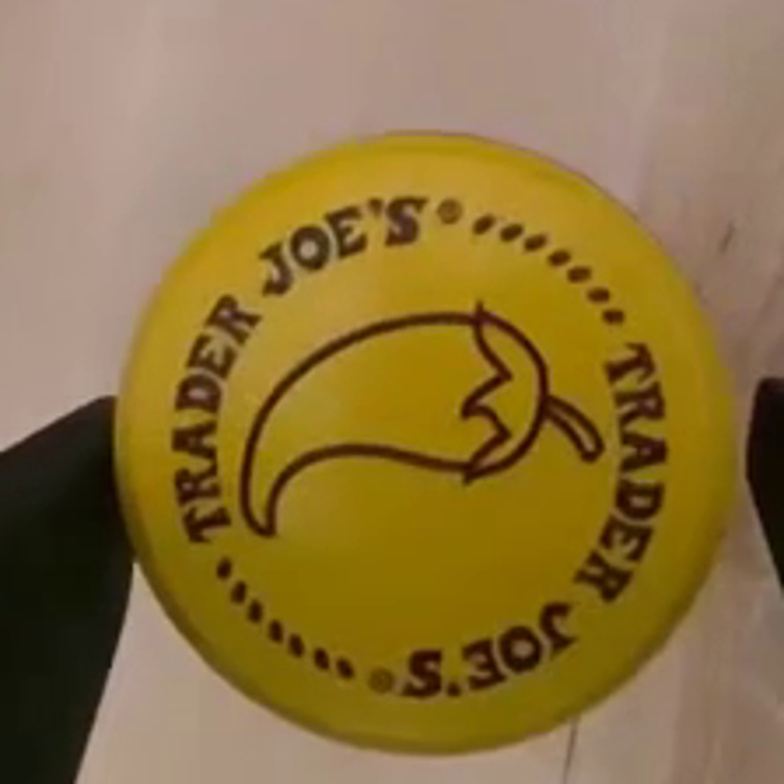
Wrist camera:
Question: Determine the physical width of the yellow lid near (x=425, y=397). Measure in inches.
Answer: Around 1.8 in.

Question: The yellow lid near (x=425, y=397) — depth, in inches?
Answer: Around 3.2 in.

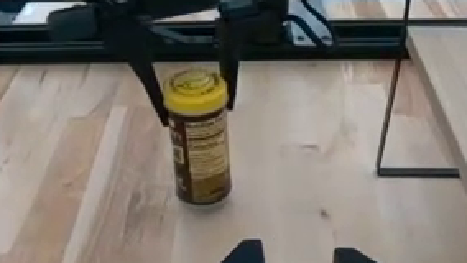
Question: The yellow lid near (x=194, y=89) — depth, in inches?
Answer: Around 15.6 in.

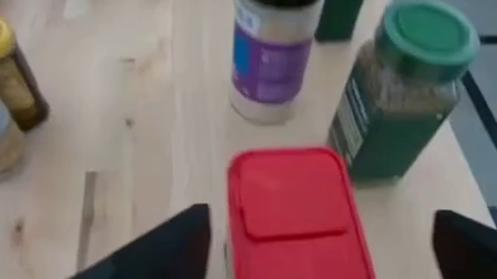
Question: The green-lidded jar near (x=401, y=93) — depth, in inches?
Answer: Around 7.4 in.

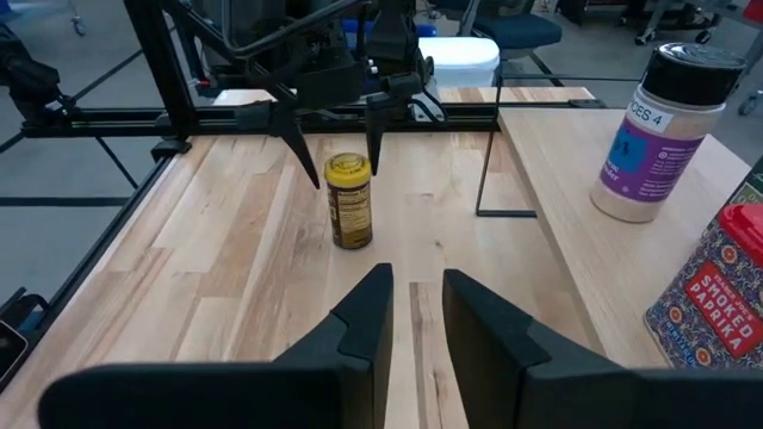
Question: The yellow lid near (x=348, y=166) — depth, in inches?
Answer: Around 15.6 in.

